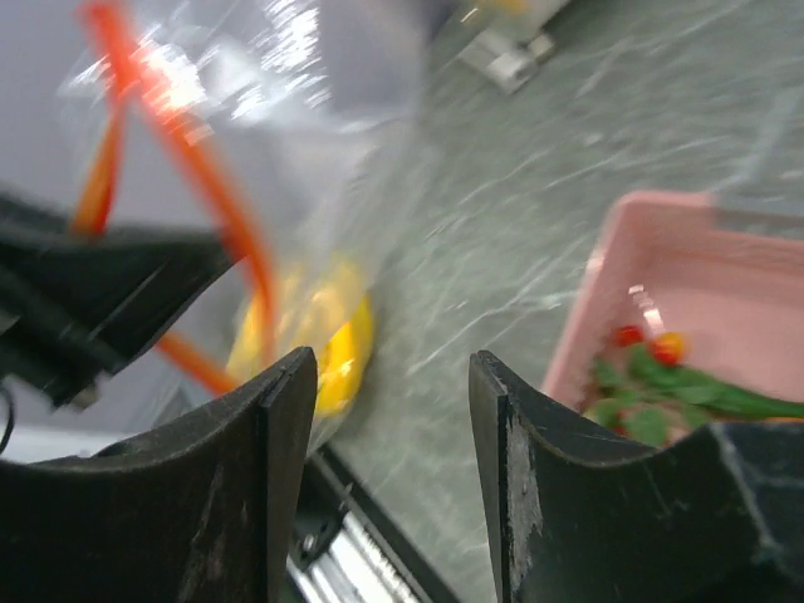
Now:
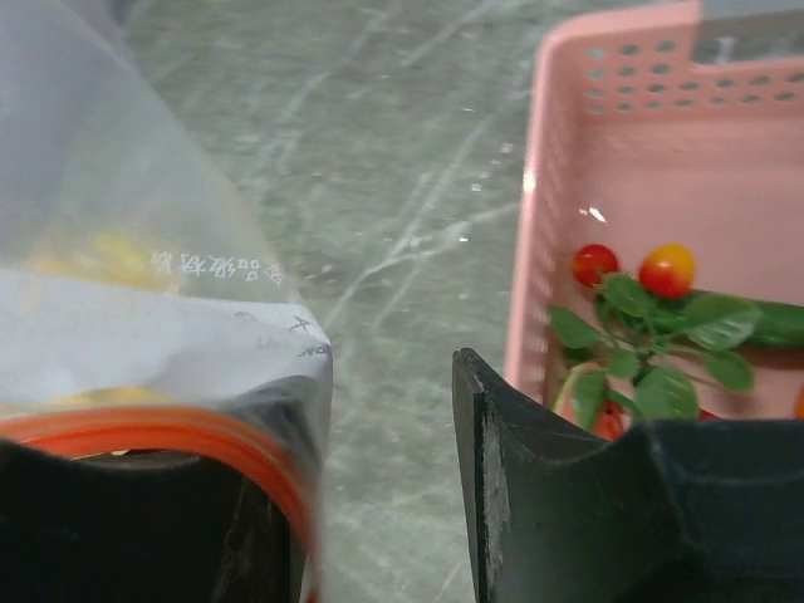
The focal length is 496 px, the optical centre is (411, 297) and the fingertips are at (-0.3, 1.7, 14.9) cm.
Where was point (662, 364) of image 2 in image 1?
[654, 407]
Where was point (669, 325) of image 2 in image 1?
[663, 383]
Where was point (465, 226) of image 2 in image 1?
[560, 297]
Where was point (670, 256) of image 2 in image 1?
[669, 340]
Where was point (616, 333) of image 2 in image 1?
[632, 382]
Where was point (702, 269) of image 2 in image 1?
[693, 353]
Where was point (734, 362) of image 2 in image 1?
[701, 414]
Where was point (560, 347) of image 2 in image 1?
[598, 385]
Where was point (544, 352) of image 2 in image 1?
[585, 385]
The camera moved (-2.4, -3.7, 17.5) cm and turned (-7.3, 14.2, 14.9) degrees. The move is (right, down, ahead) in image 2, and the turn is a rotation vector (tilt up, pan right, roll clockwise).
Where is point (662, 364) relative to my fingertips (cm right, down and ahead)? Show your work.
Match in image 1: (654, 407)
Lens distortion: small
Corrected for the turn = (654, 407) rotated by (7.3, -14.2, -14.9) degrees = (525, 292)
Parallax in x = 525 - 662 = -137 px
Pixels from centre = 525 - 411 = 114 px
Depth = (focal length × move right - pixels from centre × move ahead) / parallax = (496 × (-2.4) - 114 × 17.5) / (-137) = (-1190.4 - 1995) / (-137) = -3185.4 / (-137) = 23.3 cm
Right of the camera = (x - centre x) × depth / focal length = (662 - 411) × 23.3 / 496 = 11.8 cm
Down from the camera = (y - centre y) × depth / focal length = (364 - 297) × 23.3 / 496 = 3.1 cm
Offset = (right, down, depth) - fingertips = (11.8, 3.1, 23.3) - (-0.3, 1.7, 14.9) = (12.1, 1.4, 8.4) cm
Between the fingers? no
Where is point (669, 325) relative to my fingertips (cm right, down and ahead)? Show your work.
Match in image 1: (663, 383)
Lens distortion: small
Corrected for the turn = (663, 383) rotated by (7.3, -14.2, -14.9) degrees = (527, 269)
Parallax in x = 527 - 669 = -142 px
Pixels from centre = 527 - 411 = 116 px
Depth = (focal length × move right - pixels from centre × move ahead) / parallax = (496 × (-2.4) - 116 × 17.5) / (-142) = (-1190.4 - 2030) / (-142) = -3220.4 / (-142) = 22.7 cm
Right of the camera = (x - centre x) × depth / focal length = (669 - 411) × 22.7 / 496 = 11.8 cm
Down from the camera = (y - centre y) × depth / focal length = (325 - 297) × 22.7 / 496 = 1.3 cm
Offset = (right, down, depth) - fingertips = (11.8, 1.3, 22.7) - (-0.3, 1.7, 14.9) = (12.1, -0.4, 7.8) cm
Between the fingers? no
